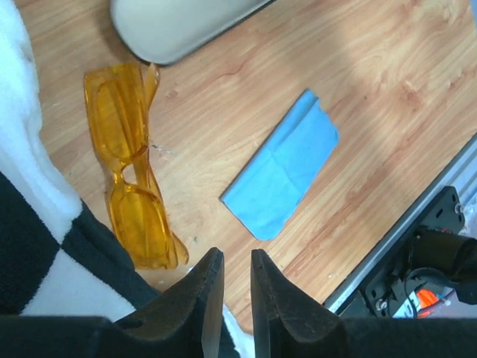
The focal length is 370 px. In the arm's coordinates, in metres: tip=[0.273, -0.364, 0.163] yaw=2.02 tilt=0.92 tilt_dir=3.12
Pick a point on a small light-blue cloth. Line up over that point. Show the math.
Small light-blue cloth: pixel (263, 195)
Where the gripper would land: (143, 219)
Gap right in the image ~ 0.115 m
Gap up in the image ~ 0.016 m
Image right, in the arm's axes = (cos(yaw), sin(yaw)) = (cos(2.02), sin(2.02)) = (-0.434, 0.901)
Image up, in the arm's axes = (-sin(yaw), cos(yaw)) = (-0.901, -0.434)
Move = gap right * image right + gap up * image up = 0.115 * (-0.434, 0.901) + 0.016 * (-0.901, -0.434) = (-0.064, 0.097) m
New position = tip + move = (0.273, -0.364) + (-0.064, 0.097) = (0.209, -0.267) m
Distance to move = sqrt((-0.064)**2 + 0.097**2) = 0.116 m
Lined up before moving (within 0.02 m)? 0.116 >= 0.02, so no
